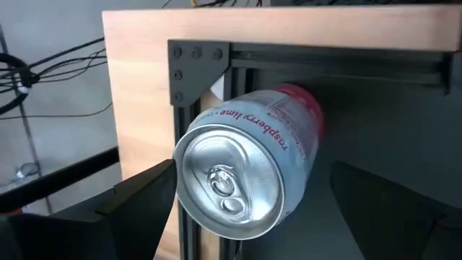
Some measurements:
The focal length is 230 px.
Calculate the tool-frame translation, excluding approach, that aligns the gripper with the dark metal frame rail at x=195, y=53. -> left 1.7 inches / up 2.0 inches
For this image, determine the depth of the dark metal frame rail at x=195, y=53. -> about 7.8 inches
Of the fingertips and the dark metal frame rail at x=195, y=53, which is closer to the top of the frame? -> the dark metal frame rail at x=195, y=53
